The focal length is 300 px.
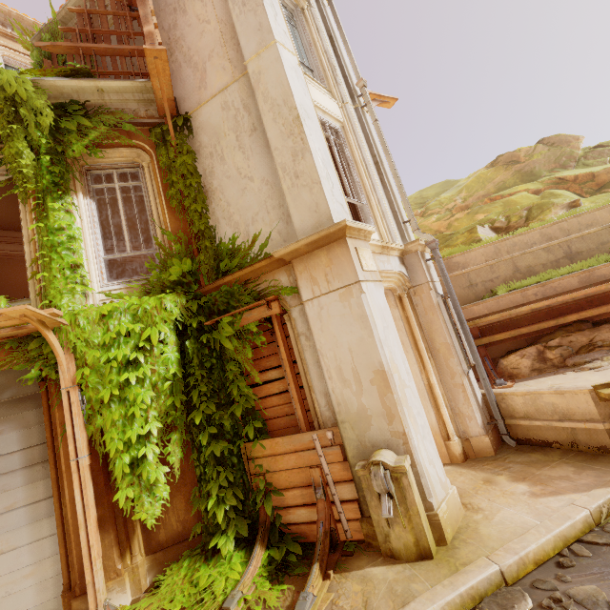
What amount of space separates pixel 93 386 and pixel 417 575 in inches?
206

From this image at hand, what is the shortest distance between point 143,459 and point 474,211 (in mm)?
19761

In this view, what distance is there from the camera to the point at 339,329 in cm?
464

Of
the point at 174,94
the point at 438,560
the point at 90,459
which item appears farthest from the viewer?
the point at 174,94

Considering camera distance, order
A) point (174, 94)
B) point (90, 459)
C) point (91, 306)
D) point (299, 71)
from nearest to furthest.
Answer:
point (90, 459) < point (91, 306) < point (299, 71) < point (174, 94)

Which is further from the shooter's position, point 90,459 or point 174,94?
point 174,94

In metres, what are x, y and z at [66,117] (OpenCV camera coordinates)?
(-4.64, -3.64, 5.93)

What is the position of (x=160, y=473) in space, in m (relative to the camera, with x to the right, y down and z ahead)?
(-2.26, 2.64, 4.78)

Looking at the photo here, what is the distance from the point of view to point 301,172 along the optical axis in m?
5.21

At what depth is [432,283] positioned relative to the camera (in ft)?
21.9

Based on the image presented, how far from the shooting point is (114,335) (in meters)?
5.07

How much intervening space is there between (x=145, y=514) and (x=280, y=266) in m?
4.38

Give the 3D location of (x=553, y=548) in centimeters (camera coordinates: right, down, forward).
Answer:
(285, 279, 350)

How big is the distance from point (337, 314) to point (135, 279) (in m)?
4.11

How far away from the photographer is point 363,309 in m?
4.52

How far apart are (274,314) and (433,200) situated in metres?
22.4

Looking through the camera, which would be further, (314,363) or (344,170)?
(344,170)

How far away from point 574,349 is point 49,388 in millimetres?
10364

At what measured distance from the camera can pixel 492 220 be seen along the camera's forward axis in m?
13.1

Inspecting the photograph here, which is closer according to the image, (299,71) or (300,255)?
(300,255)

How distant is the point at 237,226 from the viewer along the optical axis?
5.88 meters

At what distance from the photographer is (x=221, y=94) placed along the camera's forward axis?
6.23 m

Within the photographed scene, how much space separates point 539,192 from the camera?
16000mm
